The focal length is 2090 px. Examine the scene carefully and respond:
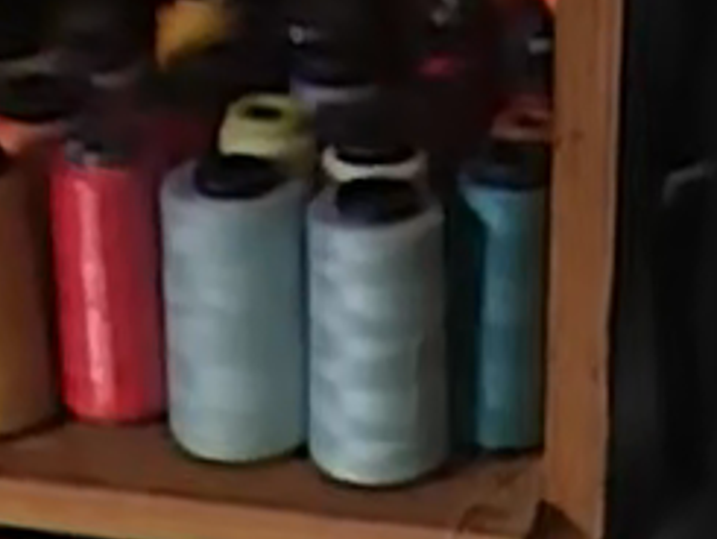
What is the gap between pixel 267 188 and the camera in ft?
2.446

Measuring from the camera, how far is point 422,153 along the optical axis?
777mm

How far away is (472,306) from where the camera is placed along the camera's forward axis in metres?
0.764

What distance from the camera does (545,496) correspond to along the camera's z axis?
29.92 inches

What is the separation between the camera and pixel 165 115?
2.638ft

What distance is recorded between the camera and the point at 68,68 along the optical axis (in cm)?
81.7

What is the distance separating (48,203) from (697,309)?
0.235 meters

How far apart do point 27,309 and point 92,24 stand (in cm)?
11.1

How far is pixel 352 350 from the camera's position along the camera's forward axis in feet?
2.431

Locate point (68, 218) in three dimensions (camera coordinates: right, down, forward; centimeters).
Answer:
(-10.3, -1.8, 76.5)

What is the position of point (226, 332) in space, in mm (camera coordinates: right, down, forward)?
(-47, 23, 760)

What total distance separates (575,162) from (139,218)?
16.6 centimetres

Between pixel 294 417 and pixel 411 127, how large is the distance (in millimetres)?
122

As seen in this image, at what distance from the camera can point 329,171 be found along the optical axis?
766 millimetres

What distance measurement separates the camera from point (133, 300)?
78.0 centimetres

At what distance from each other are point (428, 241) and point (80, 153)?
0.130 meters

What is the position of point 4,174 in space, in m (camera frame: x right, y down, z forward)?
(-0.125, -0.034, 0.766)
